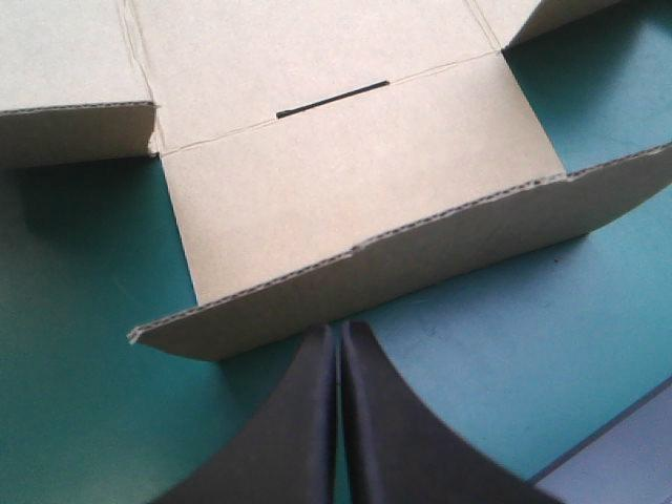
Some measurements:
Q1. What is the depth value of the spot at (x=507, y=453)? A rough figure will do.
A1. 20 cm

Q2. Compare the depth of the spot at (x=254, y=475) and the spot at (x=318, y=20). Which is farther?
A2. The spot at (x=318, y=20)

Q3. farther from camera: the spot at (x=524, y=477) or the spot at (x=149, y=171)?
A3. The spot at (x=149, y=171)

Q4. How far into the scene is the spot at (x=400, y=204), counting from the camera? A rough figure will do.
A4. 24 cm

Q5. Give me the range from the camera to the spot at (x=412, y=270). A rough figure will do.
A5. 18 cm

